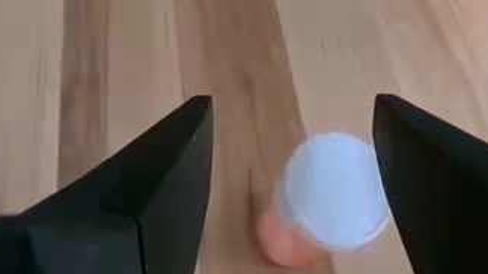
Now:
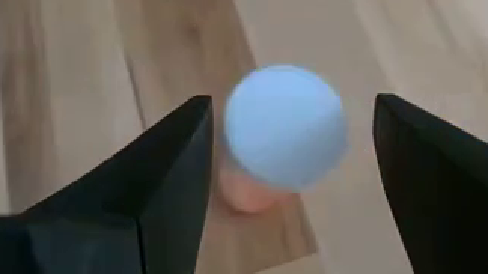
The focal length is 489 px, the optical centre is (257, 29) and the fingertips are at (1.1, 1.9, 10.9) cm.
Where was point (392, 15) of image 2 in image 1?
[432, 96]
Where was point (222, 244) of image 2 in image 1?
out of view
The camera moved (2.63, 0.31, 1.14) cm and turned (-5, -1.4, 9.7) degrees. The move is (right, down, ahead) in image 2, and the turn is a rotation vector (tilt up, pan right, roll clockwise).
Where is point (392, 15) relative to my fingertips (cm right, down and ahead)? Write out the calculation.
Same point in image 1: (432, 96)
Lens distortion: small
With the camera's turn undone = (432, 96) rotated by (5, 1.4, -9.7) degrees = (450, 22)
Parallax in x = 450 − 392 = 58 px
Pixels from centre = 450 − 257 = 193 px
Depth = (focal length × move right − pixels from centre × move ahead) / parallax = (489 × 2.63 − 193 × 1.14) / 58 = (1286.07 − 220.02) / 58 = 1066.05 / 58 = 18.4 cm
Right of the camera = (x − centre x) × depth / focal length = (392 − 257) × 18.4 / 489 = 5.1 cm
Down from the camera = (y − centre y) × depth / focal length = (15 − 29) × 18.4 / 489 = -0.5 cm
From the fingertips = (right, down, depth) − fingertips = (5.1, -0.5, 18.4) − (1.1, 1.9, 10.9) = (4.0, -2.4, 7.5) cm
Is that point where the fingertips would close? no
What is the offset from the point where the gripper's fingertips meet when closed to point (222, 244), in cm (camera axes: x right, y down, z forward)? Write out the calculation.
Same point in image 1: out of view, so can't triangulate
Depth by eye ≈ 14.4 cm
Right of the camera = (x − centre x) × depth / focal length = (222 − 257) × 14.4 / 489 = -1.0 cm
Down from the camera = (y − centre y) × depth / focal length = (244 − 29) × 14.4 / 489 = 6.3 cm
From the fingertips = (right, down, depth) − fingertips = (-1.0, 6.3, 14.4) − (1.1, 1.9, 10.9) = (-2.1, 4.4, 3.5) cm
Is that point where the fingertips would close? no
